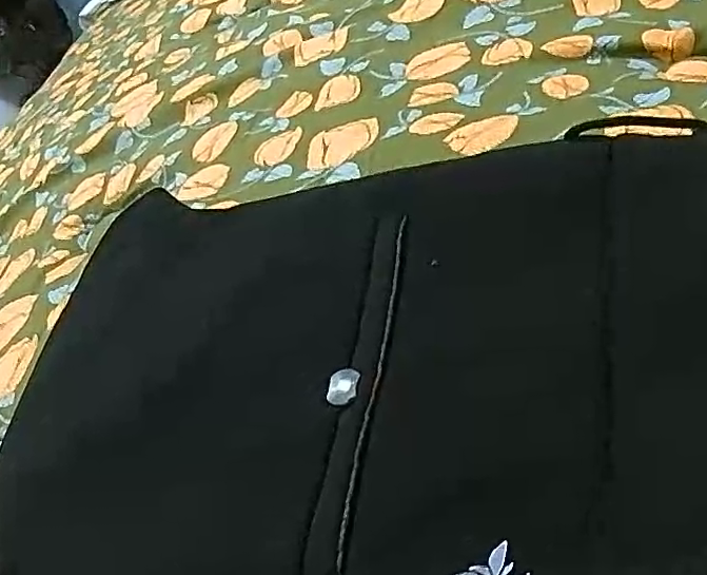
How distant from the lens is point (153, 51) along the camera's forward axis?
2.517 feet

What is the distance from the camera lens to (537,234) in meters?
0.18

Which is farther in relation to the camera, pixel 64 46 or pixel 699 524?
pixel 64 46

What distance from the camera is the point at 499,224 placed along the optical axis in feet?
0.63

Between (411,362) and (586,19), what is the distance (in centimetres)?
32.1

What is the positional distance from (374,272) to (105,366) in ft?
0.41

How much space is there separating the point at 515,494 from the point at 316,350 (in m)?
0.08

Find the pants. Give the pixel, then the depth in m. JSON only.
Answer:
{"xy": [410, 425], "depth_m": 0.162}

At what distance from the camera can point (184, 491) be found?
0.19m

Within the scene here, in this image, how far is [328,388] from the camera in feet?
0.61

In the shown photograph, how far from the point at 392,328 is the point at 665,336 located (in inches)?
2.99

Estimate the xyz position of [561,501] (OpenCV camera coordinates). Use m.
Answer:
(0.046, 0.047, 0.133)

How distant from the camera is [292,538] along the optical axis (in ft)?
0.52

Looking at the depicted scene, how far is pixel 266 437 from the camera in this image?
0.19 meters

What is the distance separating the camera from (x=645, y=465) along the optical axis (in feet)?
0.42

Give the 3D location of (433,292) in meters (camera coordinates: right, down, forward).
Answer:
(0.023, 0.001, 0.188)

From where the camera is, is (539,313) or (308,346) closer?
(539,313)
